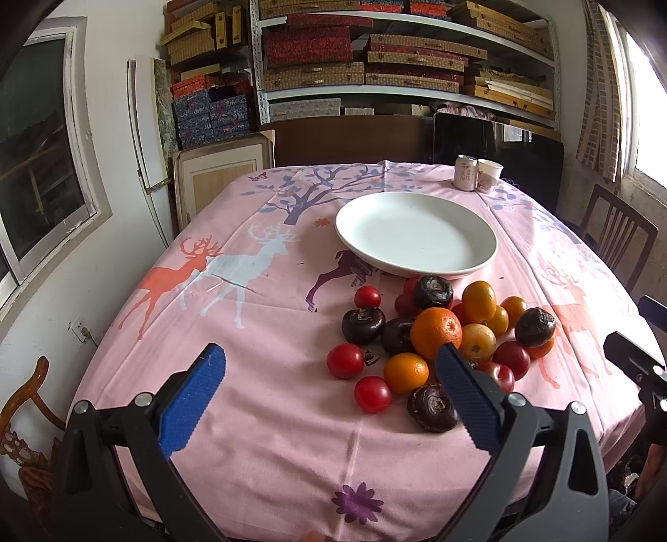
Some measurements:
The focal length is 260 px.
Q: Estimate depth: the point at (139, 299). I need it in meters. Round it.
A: Approximately 0.30 m.
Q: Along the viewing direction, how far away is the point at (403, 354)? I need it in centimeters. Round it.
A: Roughly 20 cm from the viewpoint.
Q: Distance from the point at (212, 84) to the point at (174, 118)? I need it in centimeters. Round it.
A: 33 cm or so.
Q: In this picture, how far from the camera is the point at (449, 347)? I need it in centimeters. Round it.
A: Approximately 10 cm.
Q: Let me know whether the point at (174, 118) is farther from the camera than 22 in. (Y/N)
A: Y
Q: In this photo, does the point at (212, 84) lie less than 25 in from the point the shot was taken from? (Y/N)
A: N
